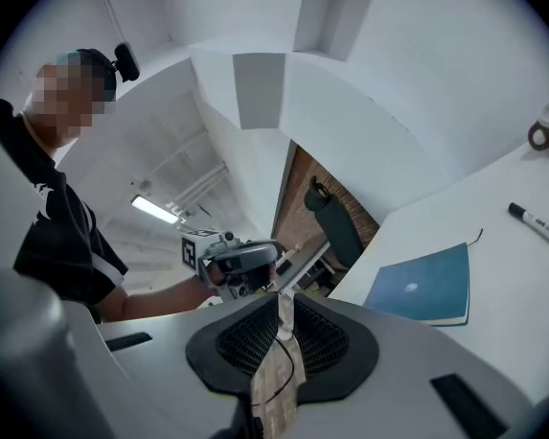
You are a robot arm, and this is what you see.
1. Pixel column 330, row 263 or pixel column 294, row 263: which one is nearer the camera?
That's pixel column 294, row 263.
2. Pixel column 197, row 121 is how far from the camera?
6.0 ft from the camera.
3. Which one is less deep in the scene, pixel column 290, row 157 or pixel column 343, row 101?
Pixel column 343, row 101 is nearer.
